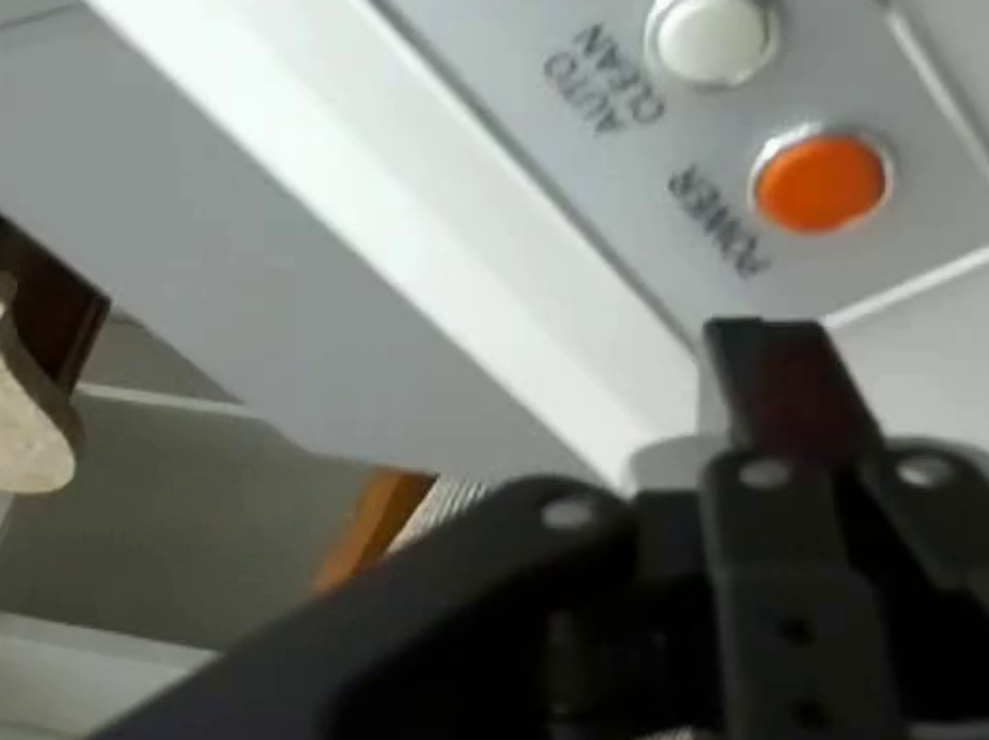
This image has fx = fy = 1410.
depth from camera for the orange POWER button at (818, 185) 17 centimetres.
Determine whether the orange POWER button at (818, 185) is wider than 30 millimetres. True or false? False.
